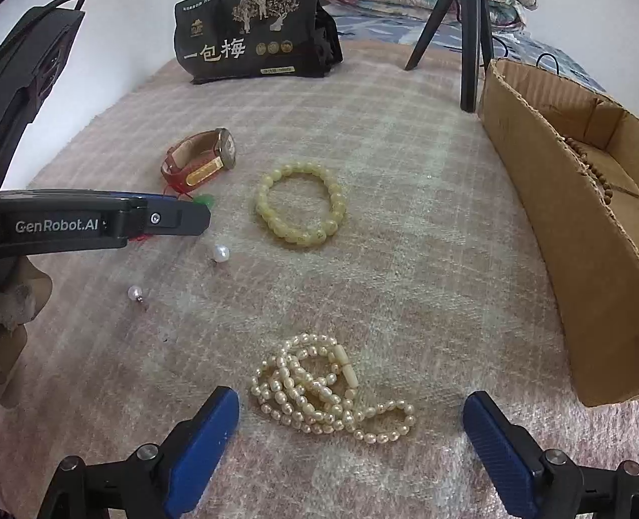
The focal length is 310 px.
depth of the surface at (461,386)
I'd estimate 10.4 cm.

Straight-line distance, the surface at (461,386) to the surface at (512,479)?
I get 5.1 cm.

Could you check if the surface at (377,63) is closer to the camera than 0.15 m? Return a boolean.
false

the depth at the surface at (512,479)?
Roughly 5.5 cm.

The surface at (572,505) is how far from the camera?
The depth is 3.3 cm.

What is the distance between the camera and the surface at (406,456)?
The surface at (406,456) sits about 9.2 cm away.

